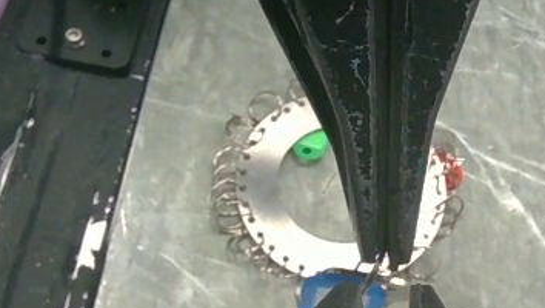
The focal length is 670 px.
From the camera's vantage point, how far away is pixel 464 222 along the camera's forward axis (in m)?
0.452

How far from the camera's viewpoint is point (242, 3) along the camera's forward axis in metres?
0.519

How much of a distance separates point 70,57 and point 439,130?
0.833ft

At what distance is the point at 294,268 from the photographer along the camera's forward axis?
422mm

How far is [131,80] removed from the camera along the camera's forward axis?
47.9 cm

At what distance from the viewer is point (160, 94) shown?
18.81 inches

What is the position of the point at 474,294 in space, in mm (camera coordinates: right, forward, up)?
(135, 427, -94)

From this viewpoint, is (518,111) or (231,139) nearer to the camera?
(231,139)

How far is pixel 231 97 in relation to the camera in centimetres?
48.2

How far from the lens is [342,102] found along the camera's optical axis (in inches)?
5.01

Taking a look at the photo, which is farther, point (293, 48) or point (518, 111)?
point (518, 111)

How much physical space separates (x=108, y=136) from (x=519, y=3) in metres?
0.342

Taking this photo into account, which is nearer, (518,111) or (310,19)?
(310,19)

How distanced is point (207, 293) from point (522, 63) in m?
0.304

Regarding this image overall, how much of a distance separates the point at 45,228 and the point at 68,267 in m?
0.028

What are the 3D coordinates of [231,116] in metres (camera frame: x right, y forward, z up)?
(-0.025, 0.474, 0.025)

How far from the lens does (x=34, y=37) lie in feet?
1.571

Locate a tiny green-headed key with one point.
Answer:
(311, 147)
